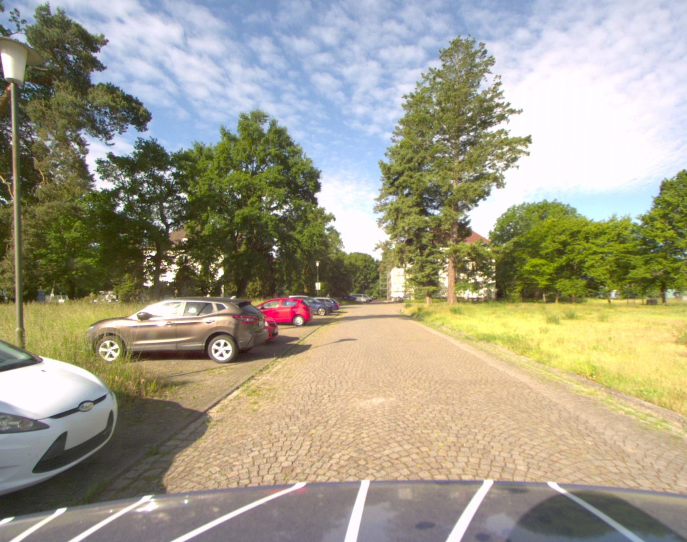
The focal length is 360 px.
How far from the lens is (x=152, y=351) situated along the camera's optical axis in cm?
873

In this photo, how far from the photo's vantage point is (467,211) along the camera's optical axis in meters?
40.4

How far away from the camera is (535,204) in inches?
2506

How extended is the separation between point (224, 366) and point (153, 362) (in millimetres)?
2321

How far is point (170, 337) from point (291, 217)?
43826 mm

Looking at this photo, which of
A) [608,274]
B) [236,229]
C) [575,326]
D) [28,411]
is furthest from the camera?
[236,229]

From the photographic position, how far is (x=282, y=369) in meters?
8.85

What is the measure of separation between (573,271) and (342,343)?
4329 cm

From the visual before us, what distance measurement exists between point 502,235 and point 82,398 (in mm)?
67403

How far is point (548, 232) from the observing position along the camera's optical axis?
1824 inches

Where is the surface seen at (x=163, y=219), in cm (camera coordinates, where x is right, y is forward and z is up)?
(-1847, 3940, 520)

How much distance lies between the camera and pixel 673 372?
6697 millimetres

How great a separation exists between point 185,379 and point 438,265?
117 feet

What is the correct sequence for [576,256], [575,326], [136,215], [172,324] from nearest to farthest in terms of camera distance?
[172,324] < [575,326] < [136,215] < [576,256]

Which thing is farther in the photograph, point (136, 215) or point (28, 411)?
point (136, 215)

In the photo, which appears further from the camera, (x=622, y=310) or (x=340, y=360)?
(x=622, y=310)

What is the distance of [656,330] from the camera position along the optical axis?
1361cm

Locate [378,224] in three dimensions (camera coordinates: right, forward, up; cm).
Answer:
(447, 4588, 569)

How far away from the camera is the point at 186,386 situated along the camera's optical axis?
7272 millimetres

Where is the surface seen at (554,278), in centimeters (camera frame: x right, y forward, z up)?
(2758, 4589, -104)

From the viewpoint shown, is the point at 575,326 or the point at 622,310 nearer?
the point at 575,326

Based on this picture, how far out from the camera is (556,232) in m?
42.4

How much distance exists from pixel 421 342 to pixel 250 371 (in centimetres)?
620
